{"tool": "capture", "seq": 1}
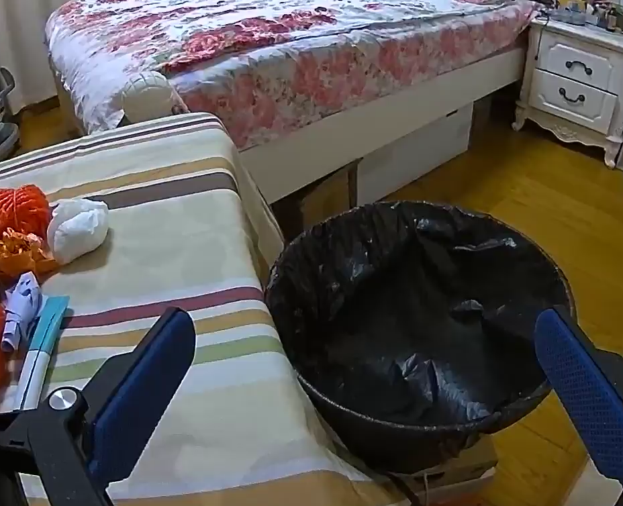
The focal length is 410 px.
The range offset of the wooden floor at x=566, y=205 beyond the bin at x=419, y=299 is 33.1 inches.
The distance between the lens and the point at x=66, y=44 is 42.6 inches.
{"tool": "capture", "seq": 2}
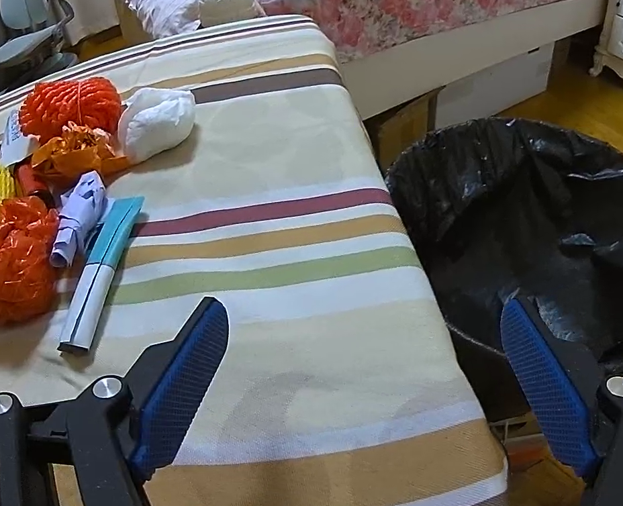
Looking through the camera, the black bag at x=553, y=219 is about 14.1 inches away.
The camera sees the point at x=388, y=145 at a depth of 42.1 inches.
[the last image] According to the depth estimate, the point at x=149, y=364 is 3.4 inches from the camera.
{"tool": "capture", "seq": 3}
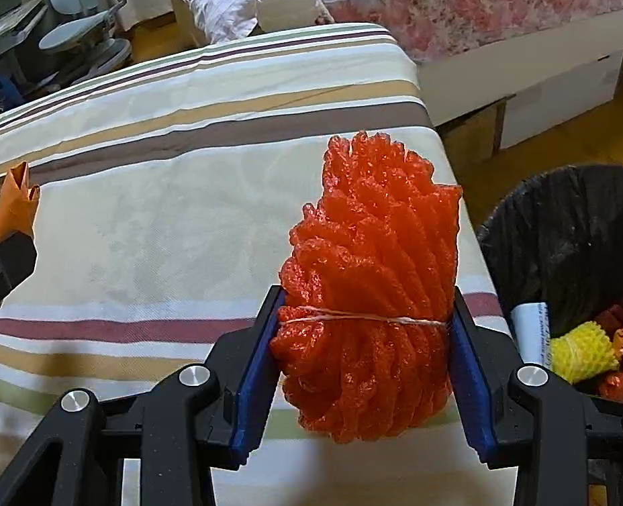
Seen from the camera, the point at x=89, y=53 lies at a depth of 81.4 inches.
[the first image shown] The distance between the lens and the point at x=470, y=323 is 16.4 inches.
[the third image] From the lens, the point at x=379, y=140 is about 4.3 inches away.
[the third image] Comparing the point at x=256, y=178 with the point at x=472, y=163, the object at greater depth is the point at x=472, y=163.
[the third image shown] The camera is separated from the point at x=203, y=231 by 8.3 inches.
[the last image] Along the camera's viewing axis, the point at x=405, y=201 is 3.9 inches out.
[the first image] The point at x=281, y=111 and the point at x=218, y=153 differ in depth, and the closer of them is the point at x=218, y=153.
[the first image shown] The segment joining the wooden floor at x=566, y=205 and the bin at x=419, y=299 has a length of 46.2 inches.
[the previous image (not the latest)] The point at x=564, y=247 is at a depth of 14.0 inches.
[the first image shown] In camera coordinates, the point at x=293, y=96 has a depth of 34.0 inches.
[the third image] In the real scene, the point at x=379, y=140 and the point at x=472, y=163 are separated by 41.4 inches, point to point.
